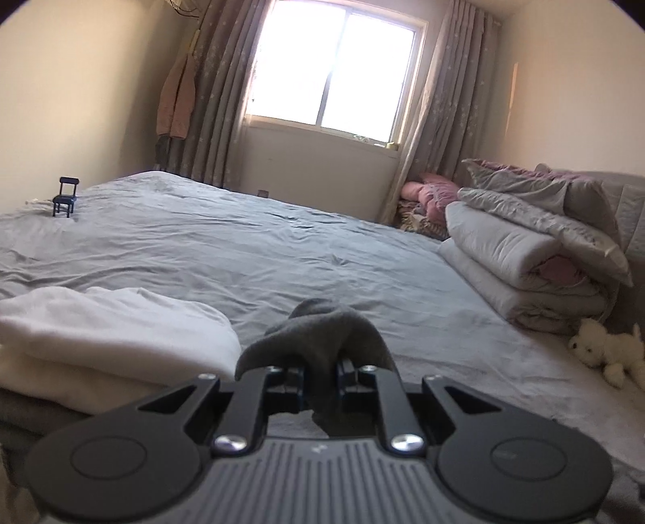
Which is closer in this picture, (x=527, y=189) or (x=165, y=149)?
(x=527, y=189)

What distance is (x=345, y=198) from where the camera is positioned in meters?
2.273

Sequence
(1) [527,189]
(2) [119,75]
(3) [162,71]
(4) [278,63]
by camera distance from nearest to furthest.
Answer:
1. (1) [527,189]
2. (2) [119,75]
3. (3) [162,71]
4. (4) [278,63]

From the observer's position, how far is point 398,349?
43.4cm

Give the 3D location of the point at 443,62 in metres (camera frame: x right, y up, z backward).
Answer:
(0.952, 1.686, -1.686)

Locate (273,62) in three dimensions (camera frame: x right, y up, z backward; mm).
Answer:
(-354, 1760, -1910)

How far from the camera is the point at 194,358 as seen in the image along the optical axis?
5.32 inches

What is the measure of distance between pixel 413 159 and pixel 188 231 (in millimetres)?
1841

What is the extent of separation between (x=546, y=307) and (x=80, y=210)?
51.76 inches

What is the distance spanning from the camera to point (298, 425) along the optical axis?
0.848 feet

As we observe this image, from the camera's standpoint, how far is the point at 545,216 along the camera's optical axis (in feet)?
2.119

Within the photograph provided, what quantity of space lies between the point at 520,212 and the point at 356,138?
1698mm

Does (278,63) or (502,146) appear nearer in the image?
(502,146)

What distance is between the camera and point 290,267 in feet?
2.101

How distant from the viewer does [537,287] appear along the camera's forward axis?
60.9 centimetres

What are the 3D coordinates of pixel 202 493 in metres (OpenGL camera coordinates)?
(-0.021, -0.038, -0.043)

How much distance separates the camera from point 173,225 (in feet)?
2.325

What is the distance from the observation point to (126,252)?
19.80 inches

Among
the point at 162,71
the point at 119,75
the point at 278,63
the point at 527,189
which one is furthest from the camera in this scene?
the point at 278,63

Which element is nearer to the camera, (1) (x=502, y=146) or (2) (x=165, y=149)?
(1) (x=502, y=146)

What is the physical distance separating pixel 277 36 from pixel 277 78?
400mm

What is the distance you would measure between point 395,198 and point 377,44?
1350mm

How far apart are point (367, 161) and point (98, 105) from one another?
1.961 meters
